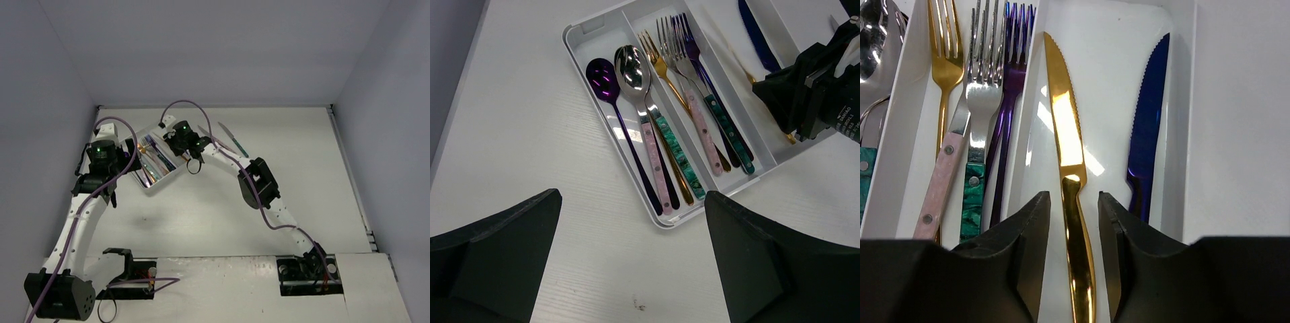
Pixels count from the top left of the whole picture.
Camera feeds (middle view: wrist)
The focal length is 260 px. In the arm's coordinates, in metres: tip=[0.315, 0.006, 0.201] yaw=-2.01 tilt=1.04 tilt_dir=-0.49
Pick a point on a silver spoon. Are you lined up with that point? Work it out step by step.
Silver spoon: at (632, 68)
Spot straight below the gripper: (624, 201)
Offset right in the picture ≈ 0.006 m
Offset up in the picture ≈ 0.160 m
Picture right, in the arm's axes = (cos(yaw), sin(yaw)) = (cos(-2.01), sin(-2.01)) = (-0.425, -0.905)
Picture up, in the arm's axes = (-sin(yaw), cos(yaw)) = (0.905, -0.425)
Move = offset right * picture right + offset up * picture up = 0.006 * (-0.425, -0.905) + 0.160 * (0.905, -0.425) = (0.142, -0.073) m
Target = tip + move = (0.315, 0.006) + (0.142, -0.073) = (0.457, -0.067) m
Distance to move = sqrt(0.142^2 + (-0.073)^2) = 0.160 m
Lined up (within 0.02 m)? 0.160 >= 0.02, so no
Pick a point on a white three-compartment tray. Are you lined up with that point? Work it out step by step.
White three-compartment tray: at (574, 40)
Spot straight below the gripper: (624, 201)
Offset right in the picture ≈ -0.068 m
Offset up in the picture ≈ 0.200 m
Picture right, in the arm's axes = (cos(yaw), sin(yaw)) = (cos(-2.01), sin(-2.01)) = (-0.425, -0.905)
Picture up, in the arm's axes = (-sin(yaw), cos(yaw)) = (0.905, -0.425)
Move = offset right * picture right + offset up * picture up = -0.068 * (-0.425, -0.905) + 0.200 * (0.905, -0.425) = (0.210, -0.023) m
Target = tip + move = (0.315, 0.006) + (0.210, -0.023) = (0.525, -0.017) m
Distance to move = sqrt(0.210^2 + (-0.023)^2) = 0.211 m
Lined up (within 0.02 m)? 0.211 >= 0.02, so no
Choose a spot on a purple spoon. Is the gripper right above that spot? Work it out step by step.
Purple spoon: at (603, 77)
Spot straight below the gripper: (624, 201)
Offset right in the picture ≈ -0.029 m
Offset up in the picture ≈ 0.150 m
Picture right, in the arm's axes = (cos(yaw), sin(yaw)) = (cos(-2.01), sin(-2.01)) = (-0.425, -0.905)
Picture up, in the arm's axes = (-sin(yaw), cos(yaw)) = (0.905, -0.425)
Move = offset right * picture right + offset up * picture up = -0.029 * (-0.425, -0.905) + 0.150 * (0.905, -0.425) = (0.148, -0.038) m
Target = tip + move = (0.315, 0.006) + (0.148, -0.038) = (0.463, -0.032) m
Distance to move = sqrt(0.148^2 + (-0.038)^2) = 0.153 m
Lined up (within 0.02 m)? 0.153 >= 0.02, so no
